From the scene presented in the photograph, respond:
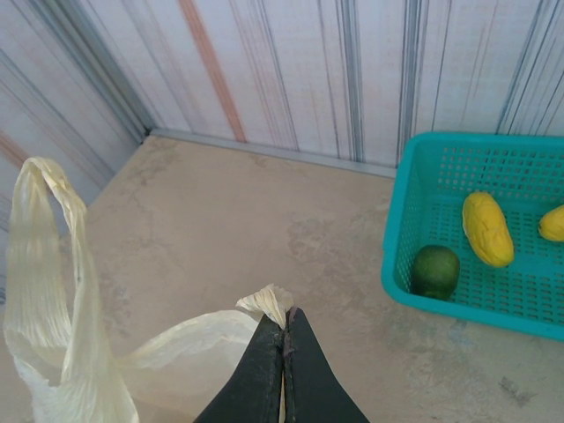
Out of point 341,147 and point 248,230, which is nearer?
point 248,230

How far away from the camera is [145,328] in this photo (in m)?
0.539

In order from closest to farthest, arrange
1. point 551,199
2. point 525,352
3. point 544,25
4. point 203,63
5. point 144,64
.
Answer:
point 544,25 → point 525,352 → point 551,199 → point 203,63 → point 144,64

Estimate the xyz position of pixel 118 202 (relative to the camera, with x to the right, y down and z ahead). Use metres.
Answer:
(-0.339, -0.015, 0.727)

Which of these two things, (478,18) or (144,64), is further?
(144,64)

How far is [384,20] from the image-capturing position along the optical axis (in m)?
0.440

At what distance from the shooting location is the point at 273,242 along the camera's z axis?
22.74 inches

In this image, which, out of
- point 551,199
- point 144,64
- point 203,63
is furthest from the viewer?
point 144,64

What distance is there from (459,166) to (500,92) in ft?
0.357

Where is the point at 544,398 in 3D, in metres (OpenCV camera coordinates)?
(0.287, 0.206, 0.375)

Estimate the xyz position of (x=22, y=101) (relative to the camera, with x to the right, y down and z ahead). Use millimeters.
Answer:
(-488, -204, 652)

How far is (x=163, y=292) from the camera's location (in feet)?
1.872

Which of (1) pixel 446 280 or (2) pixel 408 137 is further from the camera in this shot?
(2) pixel 408 137

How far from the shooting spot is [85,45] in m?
0.710

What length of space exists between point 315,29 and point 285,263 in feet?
1.142

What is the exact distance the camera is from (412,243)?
0.480m

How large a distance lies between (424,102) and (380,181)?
0.148 m

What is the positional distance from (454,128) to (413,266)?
0.740ft

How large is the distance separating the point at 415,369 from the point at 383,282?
0.129 meters

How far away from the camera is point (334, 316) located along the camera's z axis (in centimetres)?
48.1

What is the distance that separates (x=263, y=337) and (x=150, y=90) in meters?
0.815

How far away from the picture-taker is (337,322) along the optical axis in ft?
1.559

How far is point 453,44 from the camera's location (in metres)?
0.426
